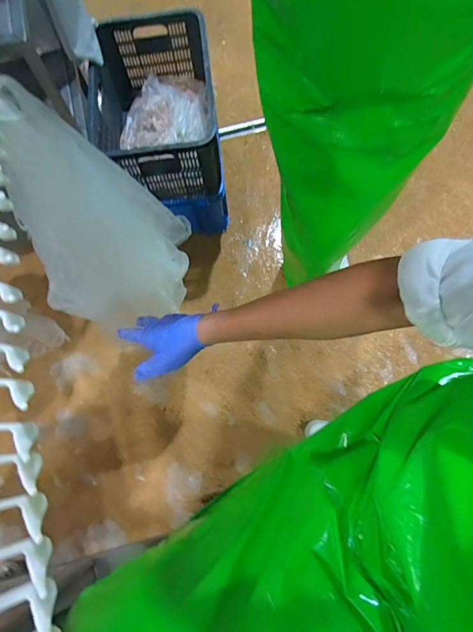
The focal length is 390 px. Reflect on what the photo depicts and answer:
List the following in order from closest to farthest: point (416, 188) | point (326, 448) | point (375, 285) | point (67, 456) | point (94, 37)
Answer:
point (375, 285)
point (326, 448)
point (94, 37)
point (67, 456)
point (416, 188)

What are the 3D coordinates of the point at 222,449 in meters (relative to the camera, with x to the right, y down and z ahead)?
(-0.047, 0.459, 1.349)

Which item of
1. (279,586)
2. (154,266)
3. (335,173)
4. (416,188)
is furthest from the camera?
(416,188)

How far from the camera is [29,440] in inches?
15.26

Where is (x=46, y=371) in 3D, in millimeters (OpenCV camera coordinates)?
(-716, 210, 1479)

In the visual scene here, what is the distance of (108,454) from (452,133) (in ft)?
6.169

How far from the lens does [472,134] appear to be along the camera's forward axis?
1724 mm

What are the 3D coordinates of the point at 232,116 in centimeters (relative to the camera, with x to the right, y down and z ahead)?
(-1.9, -90.0, 177.5)

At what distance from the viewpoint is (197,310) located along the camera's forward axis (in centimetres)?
144.9

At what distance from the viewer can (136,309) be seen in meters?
1.004

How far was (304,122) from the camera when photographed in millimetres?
688

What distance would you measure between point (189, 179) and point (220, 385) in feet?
2.306

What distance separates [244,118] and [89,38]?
0.779 metres

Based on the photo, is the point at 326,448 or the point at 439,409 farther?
the point at 326,448

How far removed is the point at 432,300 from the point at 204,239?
123.5 cm

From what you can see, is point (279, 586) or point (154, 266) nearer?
point (279, 586)

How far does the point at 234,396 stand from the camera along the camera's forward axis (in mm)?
1380

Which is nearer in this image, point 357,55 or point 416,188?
point 357,55

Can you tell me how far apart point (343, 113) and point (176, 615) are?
0.728 metres

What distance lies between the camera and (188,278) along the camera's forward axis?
154.3 centimetres

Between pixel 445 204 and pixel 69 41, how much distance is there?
146.1 cm

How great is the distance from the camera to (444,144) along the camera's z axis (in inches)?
64.97

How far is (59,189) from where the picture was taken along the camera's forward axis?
0.639 metres
